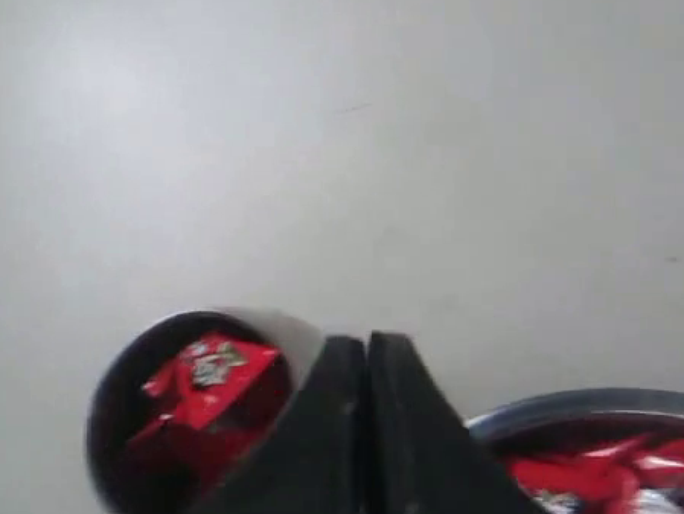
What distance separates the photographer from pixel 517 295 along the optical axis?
0.287 metres

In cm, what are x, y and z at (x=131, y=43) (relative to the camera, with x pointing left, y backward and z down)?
(9.9, -35.0, -10.0)

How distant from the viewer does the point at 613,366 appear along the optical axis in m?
0.275

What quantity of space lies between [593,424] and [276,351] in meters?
0.105

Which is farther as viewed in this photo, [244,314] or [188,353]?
[244,314]

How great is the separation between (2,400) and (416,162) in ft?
0.666

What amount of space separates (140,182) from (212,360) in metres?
0.129

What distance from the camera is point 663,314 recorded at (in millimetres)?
273

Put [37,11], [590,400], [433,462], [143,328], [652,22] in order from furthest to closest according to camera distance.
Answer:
[37,11] > [143,328] > [652,22] > [590,400] > [433,462]

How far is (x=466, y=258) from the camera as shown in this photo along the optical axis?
294 millimetres

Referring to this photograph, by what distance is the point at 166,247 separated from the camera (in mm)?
328

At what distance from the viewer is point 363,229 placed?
0.306 meters

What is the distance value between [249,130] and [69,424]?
143mm

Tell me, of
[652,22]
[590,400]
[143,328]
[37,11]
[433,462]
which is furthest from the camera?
[37,11]

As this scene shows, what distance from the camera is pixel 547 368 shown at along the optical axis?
0.920 feet

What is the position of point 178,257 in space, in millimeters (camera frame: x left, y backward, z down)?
(70, -325, 0)

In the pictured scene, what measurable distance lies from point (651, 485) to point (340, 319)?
0.409 feet

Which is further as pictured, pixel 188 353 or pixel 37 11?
pixel 37 11

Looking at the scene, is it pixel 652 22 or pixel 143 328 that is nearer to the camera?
pixel 652 22

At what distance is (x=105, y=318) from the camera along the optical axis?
1.081ft

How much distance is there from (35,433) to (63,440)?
13mm

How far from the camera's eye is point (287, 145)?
0.321 metres

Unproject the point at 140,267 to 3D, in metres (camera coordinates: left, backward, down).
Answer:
(0.086, -0.329, 0.004)
